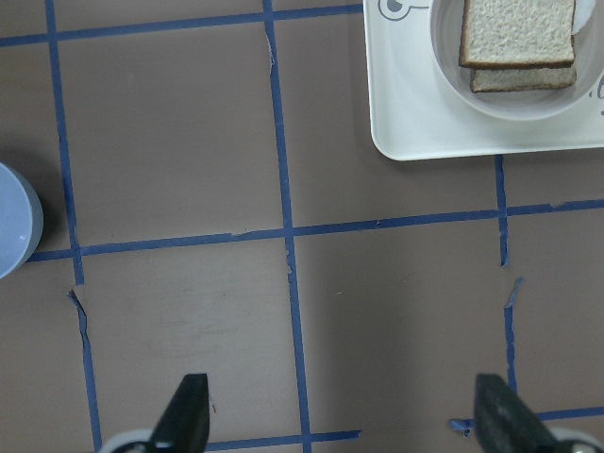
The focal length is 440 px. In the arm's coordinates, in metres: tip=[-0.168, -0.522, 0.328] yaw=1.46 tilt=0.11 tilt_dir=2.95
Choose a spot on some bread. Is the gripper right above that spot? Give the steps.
Bread: pixel (508, 33)
Spot straight below the gripper: (315, 278)
Error right in the image: about 0.200 m
Error up in the image: about 0.250 m
Image right, in the arm's axes = (cos(yaw), sin(yaw)) = (cos(1.46), sin(1.46)) = (0.111, 0.994)
Image up, in the arm's axes = (-sin(yaw), cos(yaw)) = (-0.994, 0.111)
Move = error right * image right + error up * image up = 0.200 * (0.111, 0.994) + 0.250 * (-0.994, 0.111) = (-0.226, 0.227) m
Target = tip + move = (-0.168, -0.522) + (-0.226, 0.227) = (-0.394, -0.295) m
Distance to move = sqrt((-0.226)^2 + 0.227^2) = 0.320 m
Lined up (within 0.02 m)? 0.320 >= 0.02, so no
